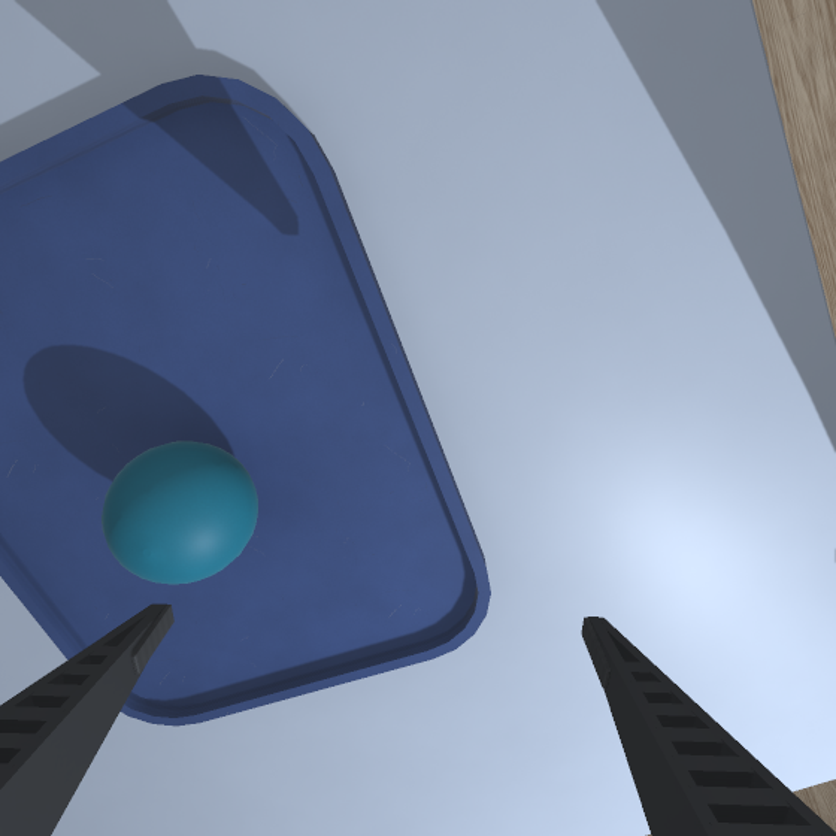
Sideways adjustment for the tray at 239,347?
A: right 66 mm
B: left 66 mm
B
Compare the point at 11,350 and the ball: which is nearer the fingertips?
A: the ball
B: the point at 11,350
A
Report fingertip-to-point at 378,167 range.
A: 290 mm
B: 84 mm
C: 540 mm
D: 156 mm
D
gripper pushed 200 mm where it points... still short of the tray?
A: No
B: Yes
A
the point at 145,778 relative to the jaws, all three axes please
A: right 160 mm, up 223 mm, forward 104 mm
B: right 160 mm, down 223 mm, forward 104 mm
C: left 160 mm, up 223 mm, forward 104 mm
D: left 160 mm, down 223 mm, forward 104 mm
D
